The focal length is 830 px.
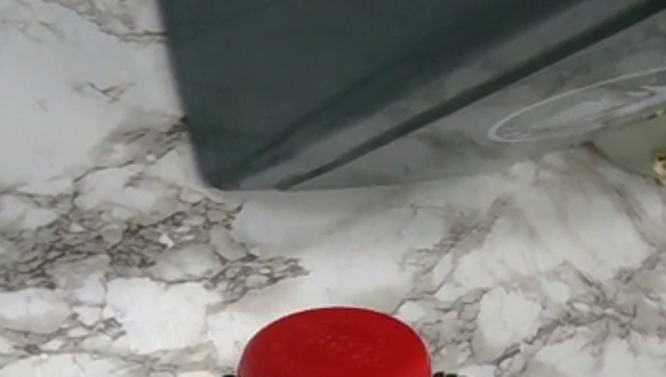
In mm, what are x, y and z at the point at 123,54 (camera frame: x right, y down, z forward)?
(-116, -73, 482)

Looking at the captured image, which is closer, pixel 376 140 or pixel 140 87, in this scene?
pixel 376 140

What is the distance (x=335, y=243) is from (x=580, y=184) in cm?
26.4

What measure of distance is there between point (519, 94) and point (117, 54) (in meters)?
0.24

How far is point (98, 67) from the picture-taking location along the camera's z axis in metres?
0.47

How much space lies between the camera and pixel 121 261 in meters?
0.44

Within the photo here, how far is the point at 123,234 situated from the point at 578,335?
0.37 m

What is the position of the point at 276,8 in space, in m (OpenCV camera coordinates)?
(-0.025, -0.081, 0.397)

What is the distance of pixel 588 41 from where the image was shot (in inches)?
11.53

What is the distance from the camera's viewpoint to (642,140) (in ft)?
2.14

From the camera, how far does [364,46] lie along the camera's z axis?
34.4 centimetres

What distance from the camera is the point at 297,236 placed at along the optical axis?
1.679 ft

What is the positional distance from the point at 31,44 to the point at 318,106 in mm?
172

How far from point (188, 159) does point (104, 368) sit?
129 mm

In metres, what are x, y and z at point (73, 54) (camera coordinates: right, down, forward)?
(-0.138, -0.070, 0.465)

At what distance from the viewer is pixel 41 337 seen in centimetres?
40.8

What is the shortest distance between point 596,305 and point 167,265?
14.43 inches

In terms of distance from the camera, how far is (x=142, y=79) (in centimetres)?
48.4

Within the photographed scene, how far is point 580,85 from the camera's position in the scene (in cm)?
34.7
